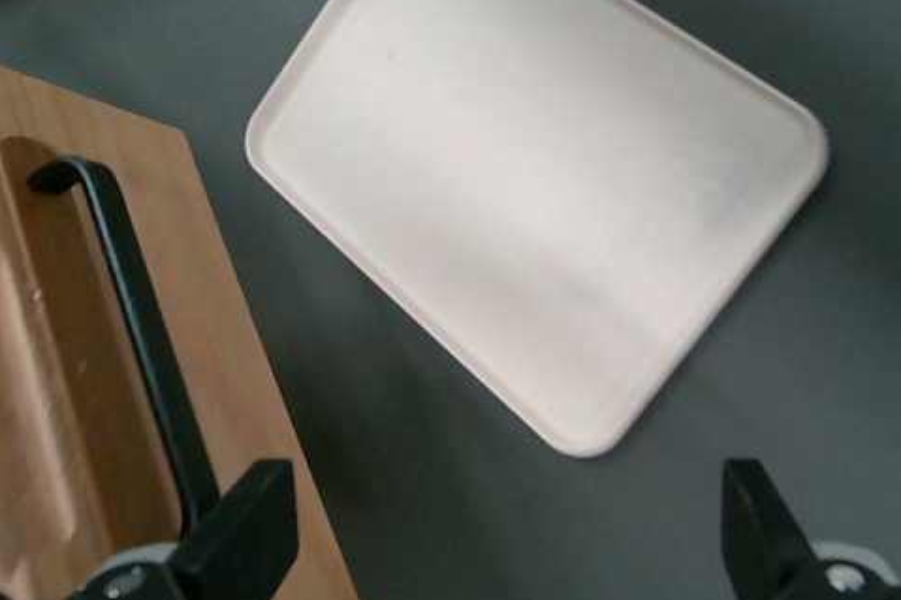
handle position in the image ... column 143, row 320
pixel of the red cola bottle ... Not in this picture
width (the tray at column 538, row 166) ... 274 mm
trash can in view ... No
